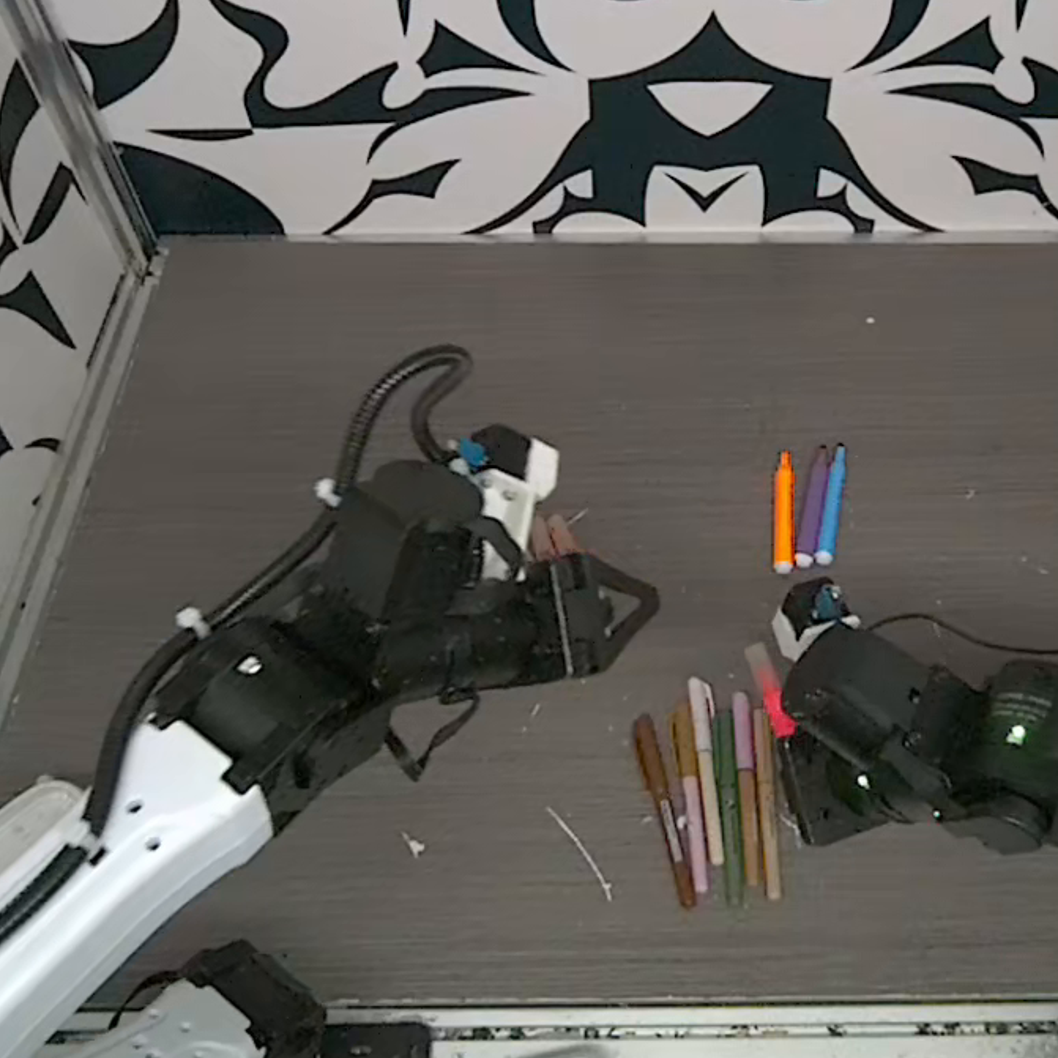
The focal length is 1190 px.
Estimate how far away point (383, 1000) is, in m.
0.788
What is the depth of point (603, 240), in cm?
125.1
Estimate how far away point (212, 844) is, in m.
0.495
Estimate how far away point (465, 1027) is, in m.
0.786
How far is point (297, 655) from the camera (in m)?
0.554
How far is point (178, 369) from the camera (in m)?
1.162
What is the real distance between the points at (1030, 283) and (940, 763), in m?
0.755
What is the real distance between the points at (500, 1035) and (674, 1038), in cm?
11.4
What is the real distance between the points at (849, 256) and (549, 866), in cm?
68.5
